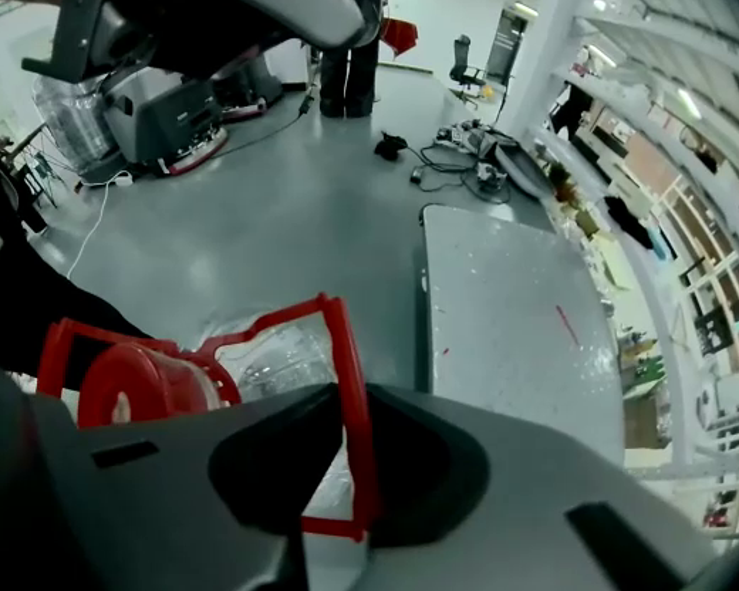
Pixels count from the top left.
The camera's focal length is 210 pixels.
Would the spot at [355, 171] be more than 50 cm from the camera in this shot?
Yes
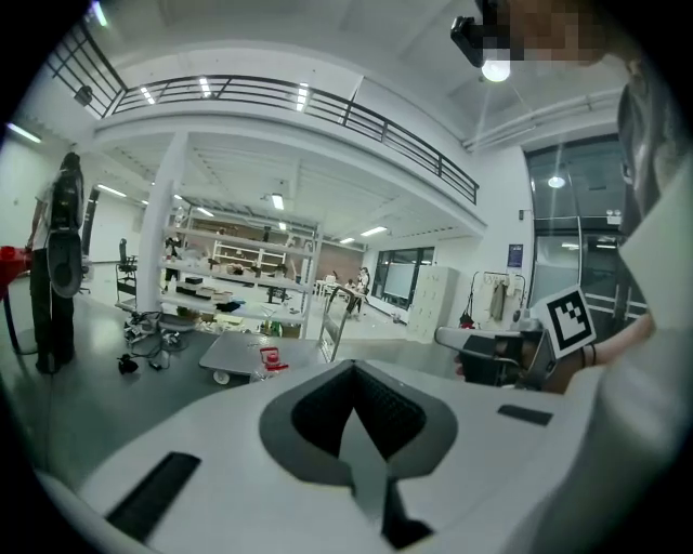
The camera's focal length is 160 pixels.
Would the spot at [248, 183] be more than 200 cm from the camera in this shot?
Yes
